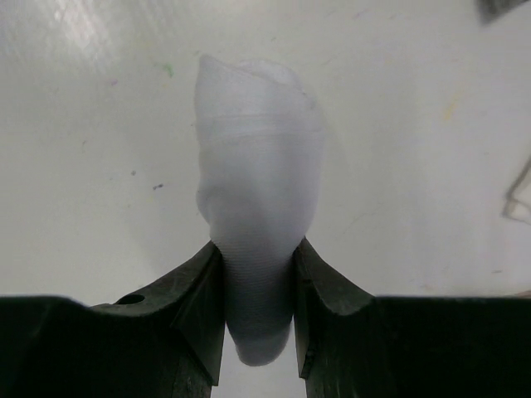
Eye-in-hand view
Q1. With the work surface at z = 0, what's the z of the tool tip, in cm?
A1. 6.5 cm

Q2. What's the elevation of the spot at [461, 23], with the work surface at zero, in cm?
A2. 0.0 cm

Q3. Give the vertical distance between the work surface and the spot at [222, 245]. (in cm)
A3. 9.5 cm

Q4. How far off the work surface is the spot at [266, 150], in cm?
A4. 9.2 cm

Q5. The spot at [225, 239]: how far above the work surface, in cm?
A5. 9.5 cm

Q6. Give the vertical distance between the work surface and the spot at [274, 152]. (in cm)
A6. 9.2 cm

